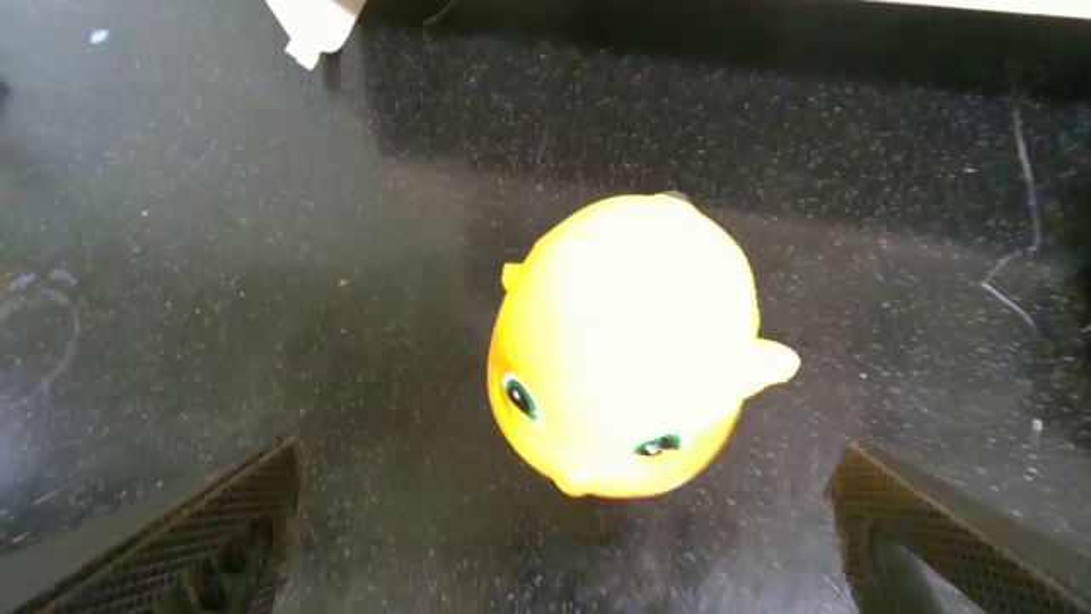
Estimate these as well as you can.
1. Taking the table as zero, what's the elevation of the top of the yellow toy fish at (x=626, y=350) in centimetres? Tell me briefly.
It reaches 13.7 centimetres.
